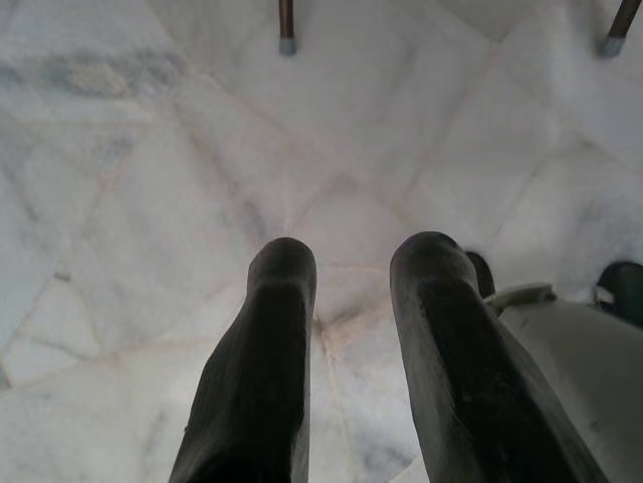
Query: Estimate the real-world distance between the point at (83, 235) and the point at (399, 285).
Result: 646 mm
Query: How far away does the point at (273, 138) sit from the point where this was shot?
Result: 565 mm
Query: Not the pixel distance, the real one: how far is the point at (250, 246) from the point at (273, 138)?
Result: 154 mm
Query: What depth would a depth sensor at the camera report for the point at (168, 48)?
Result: 573 mm
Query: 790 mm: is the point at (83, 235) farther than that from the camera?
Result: no
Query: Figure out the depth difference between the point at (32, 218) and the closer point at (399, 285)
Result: 530 mm
